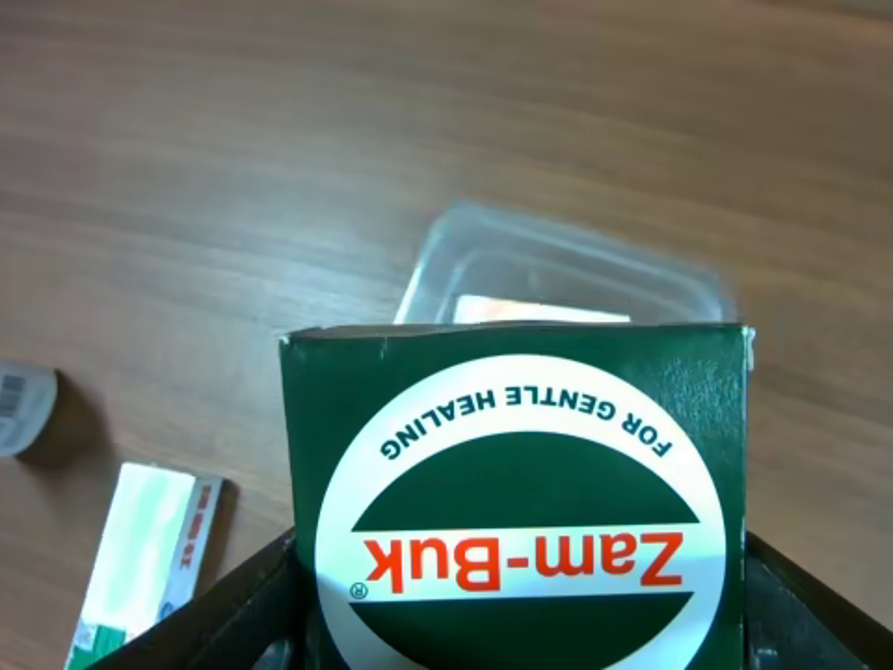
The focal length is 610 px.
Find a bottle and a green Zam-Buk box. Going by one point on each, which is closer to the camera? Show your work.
Bottle: pixel (0, 391), depth ~ 35.1 cm
Green Zam-Buk box: pixel (521, 449), depth ~ 8.2 cm
Comparison: 8.2 < 35.1
Closer: green Zam-Buk box
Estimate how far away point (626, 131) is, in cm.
36.5
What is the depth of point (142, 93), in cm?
42.7
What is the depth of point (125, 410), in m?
0.375
